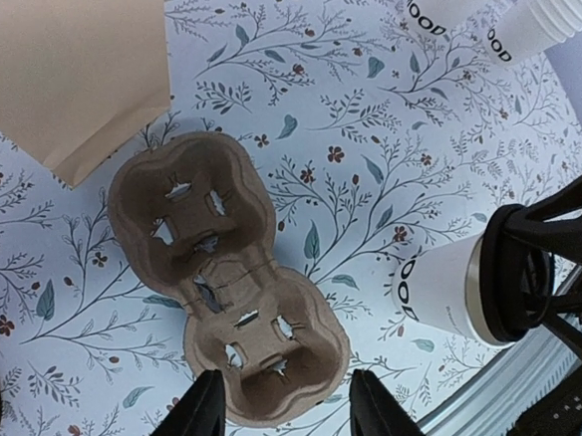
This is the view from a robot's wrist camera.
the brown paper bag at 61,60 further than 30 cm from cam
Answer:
No.
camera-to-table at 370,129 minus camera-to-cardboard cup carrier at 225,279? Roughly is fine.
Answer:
10 cm.
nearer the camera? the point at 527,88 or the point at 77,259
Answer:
The point at 77,259.
